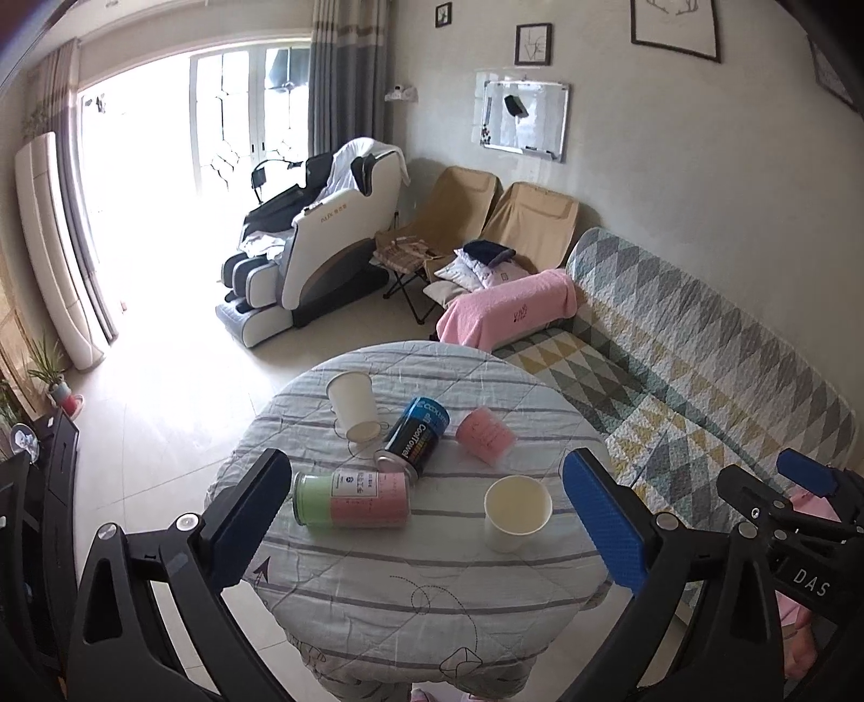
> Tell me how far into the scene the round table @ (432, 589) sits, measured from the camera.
Approx. 307 mm.
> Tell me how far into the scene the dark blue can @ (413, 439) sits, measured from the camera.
Approx. 413 mm.
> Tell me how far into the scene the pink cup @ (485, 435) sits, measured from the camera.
Approx. 429 mm.
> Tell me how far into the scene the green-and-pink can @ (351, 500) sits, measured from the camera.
Approx. 336 mm.
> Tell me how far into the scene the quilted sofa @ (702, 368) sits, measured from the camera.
Approx. 918 mm.
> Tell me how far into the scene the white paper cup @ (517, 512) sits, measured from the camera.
Approx. 314 mm.
